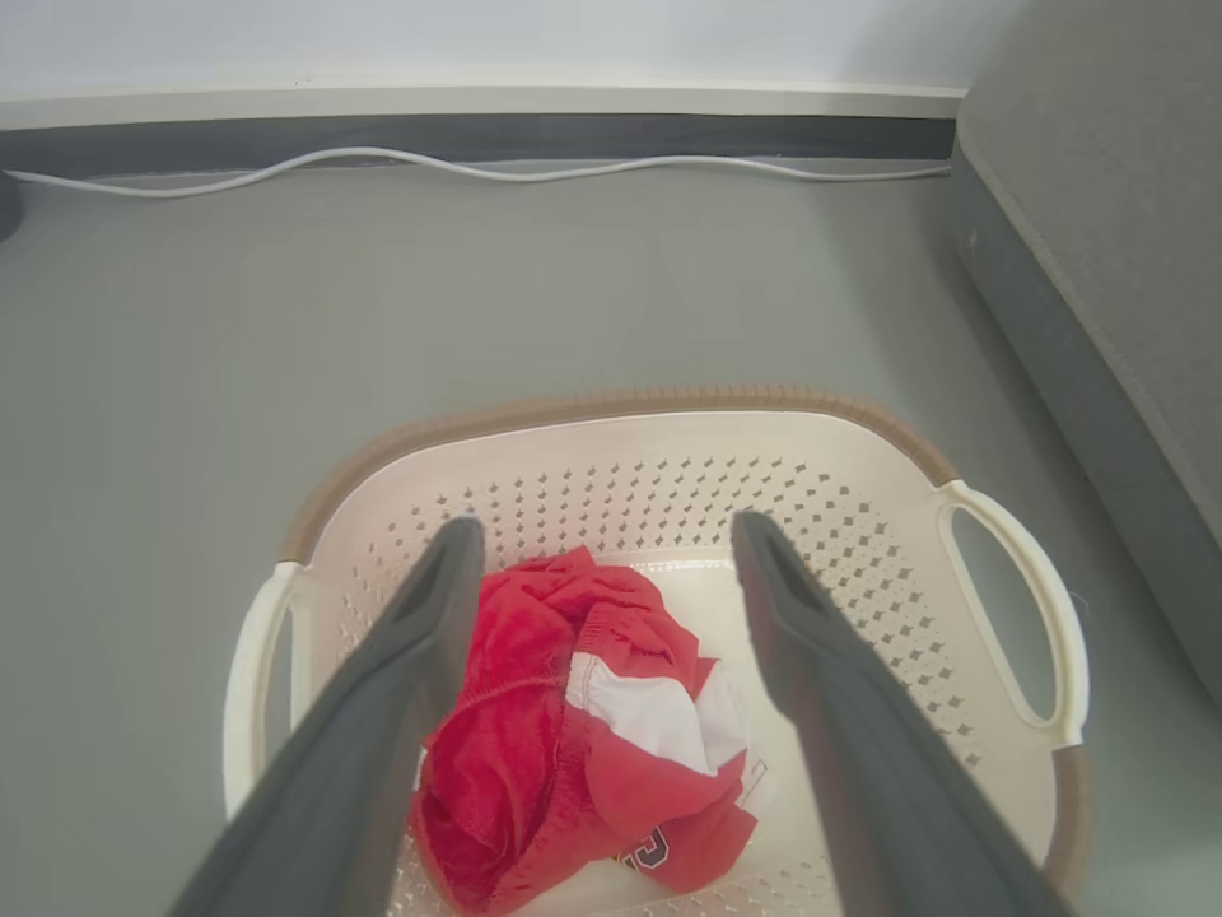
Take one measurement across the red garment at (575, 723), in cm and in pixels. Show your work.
Actual size: about 16.0 cm
Edges: (553, 557), (593, 859)
Size in the image = sqrt((593 - 553)^2 + (859 - 557)^2) = 305 px
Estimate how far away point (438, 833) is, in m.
0.293
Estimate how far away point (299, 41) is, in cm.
47.5
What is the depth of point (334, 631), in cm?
25.8
